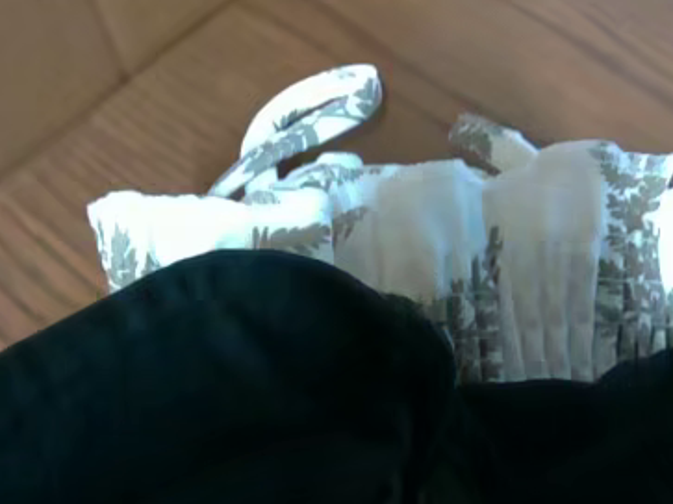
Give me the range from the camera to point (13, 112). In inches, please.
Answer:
8.5 in.
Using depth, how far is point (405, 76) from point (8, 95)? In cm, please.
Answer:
14.6 cm.
